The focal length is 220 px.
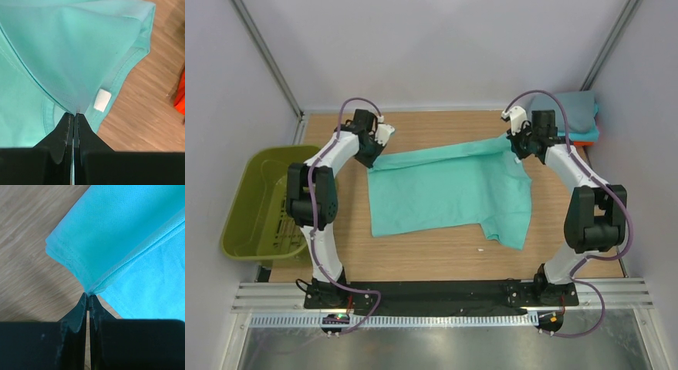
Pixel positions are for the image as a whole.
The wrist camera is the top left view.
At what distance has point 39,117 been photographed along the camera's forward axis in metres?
0.25

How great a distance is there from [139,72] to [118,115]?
0.06m

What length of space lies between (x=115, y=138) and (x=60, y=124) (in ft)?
0.59

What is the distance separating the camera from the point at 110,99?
27.0cm

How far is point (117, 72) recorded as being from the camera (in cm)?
27.1

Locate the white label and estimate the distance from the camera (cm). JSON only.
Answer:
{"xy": [102, 99], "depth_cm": 26.2}

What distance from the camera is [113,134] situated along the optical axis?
28.5cm

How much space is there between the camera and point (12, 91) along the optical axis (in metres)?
0.25

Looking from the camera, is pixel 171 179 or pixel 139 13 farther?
pixel 139 13

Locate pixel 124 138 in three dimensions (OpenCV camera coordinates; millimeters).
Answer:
(43, 61, 289)

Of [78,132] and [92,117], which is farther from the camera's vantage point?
[92,117]

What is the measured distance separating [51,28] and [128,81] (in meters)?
0.12

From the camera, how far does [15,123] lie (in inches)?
9.82

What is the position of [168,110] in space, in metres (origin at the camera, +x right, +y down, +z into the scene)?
(0.105, 0.025, 0.302)

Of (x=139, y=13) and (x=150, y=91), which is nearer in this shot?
(x=139, y=13)

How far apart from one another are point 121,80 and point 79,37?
7.6 centimetres

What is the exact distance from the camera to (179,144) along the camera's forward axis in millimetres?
311

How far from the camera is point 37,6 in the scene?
242 millimetres

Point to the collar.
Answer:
(76,105)
